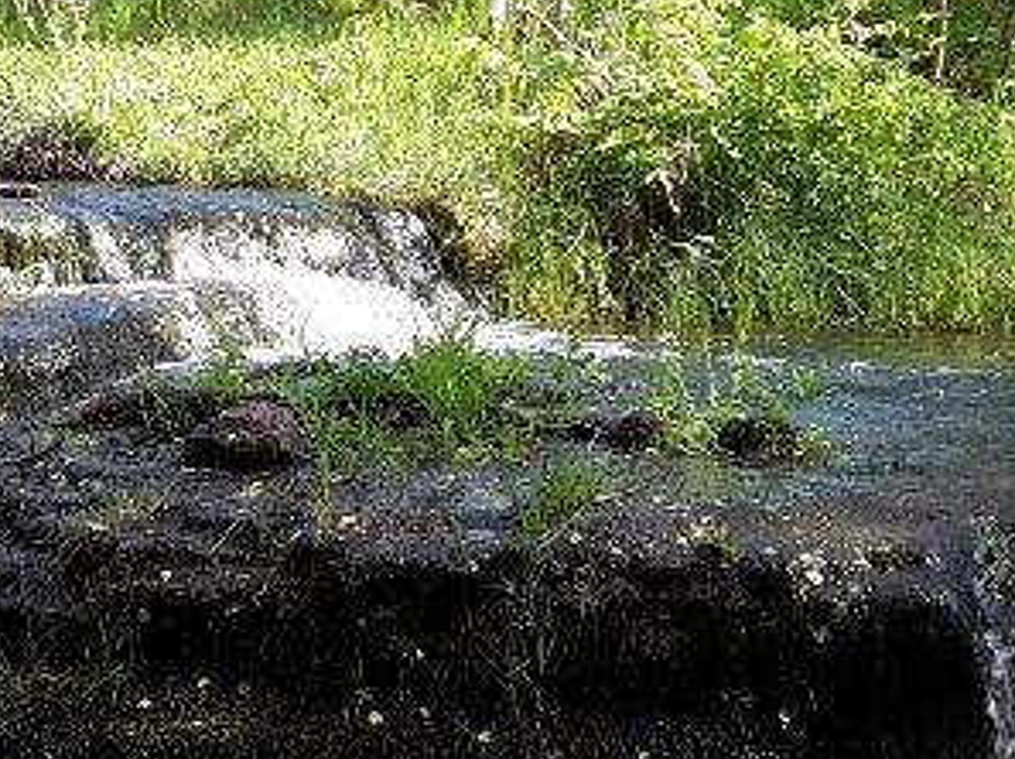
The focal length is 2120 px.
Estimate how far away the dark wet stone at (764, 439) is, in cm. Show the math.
Endpoints: (713, 439), (805, 441)
Physical size ≈ 22.8 cm
Size in pixels = √((805 - 713)² + (441 - 439)²) = 92 px
Distance from the camera = focal length · physical size / size in pixels = 2120 · 22.8 / 92 = 525.4 cm
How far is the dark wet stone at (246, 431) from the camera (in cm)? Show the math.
Endpoints: (181, 446), (312, 446)
Physical size ≈ 31.4 cm
Size in pixels = 312 - 181 = 131 px
Distance from the camera = focal length · physical size / size in pixels = 2120 · 31.4 / 131 = 508.2 cm
